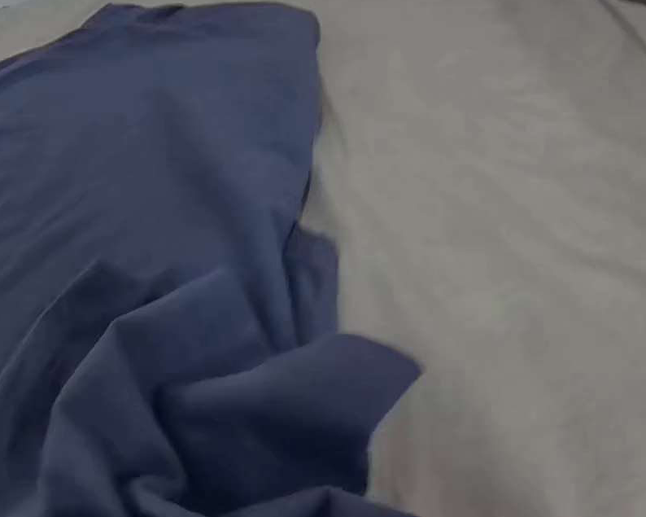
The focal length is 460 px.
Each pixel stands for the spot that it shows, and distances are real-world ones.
How far is pixel (111, 464) to pixel (52, 285)?
Answer:
Approximately 12.1 cm.
How far is pixel (528, 449) to pixel (621, 425)?
Answer:
Approximately 4.4 cm.
How far is pixel (342, 91) to pixel (439, 374)?
Answer:
Approximately 22.0 cm.
